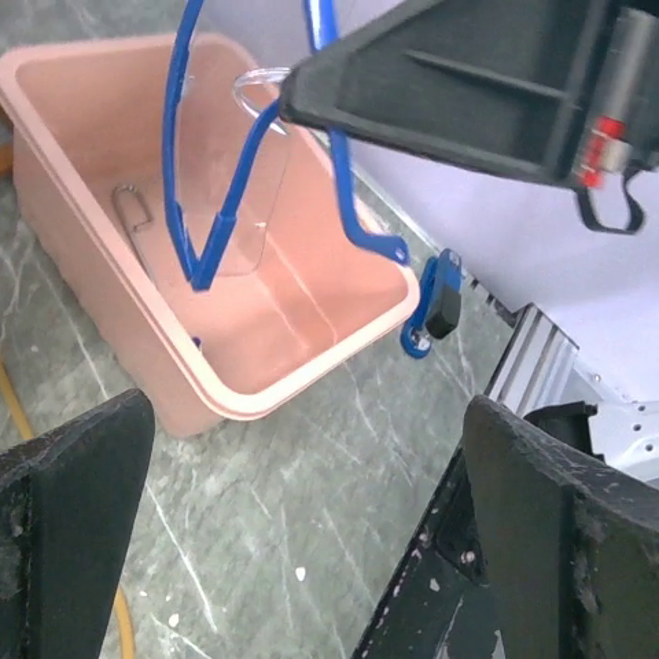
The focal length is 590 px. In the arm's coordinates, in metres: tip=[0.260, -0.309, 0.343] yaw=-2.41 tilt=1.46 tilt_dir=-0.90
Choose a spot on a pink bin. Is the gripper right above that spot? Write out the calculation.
Pink bin: at (100, 261)
Going straight down, the gripper lands at: (79, 585)
Gap right in the picture: about -0.045 m (measured parallel to the ground, though from here the point appears right of the landing spot)
Gap up in the picture: about 0.180 m
Picture right, in the arm's axes = (cos(yaw), sin(yaw)) = (cos(-2.41), sin(-2.41)) = (-0.744, -0.668)
Picture up, in the arm's axes = (-sin(yaw), cos(yaw)) = (0.668, -0.744)
Move = gap right * picture right + gap up * picture up = -0.045 * (-0.744, -0.668) + 0.180 * (0.668, -0.744) = (0.154, -0.104) m
Target = tip + move = (0.260, -0.309) + (0.154, -0.104) = (0.414, -0.413) m
Distance to move = sqrt(0.154^2 + (-0.104)^2) = 0.186 m
Lined up (within 0.02 m)? 0.186 >= 0.02, so no
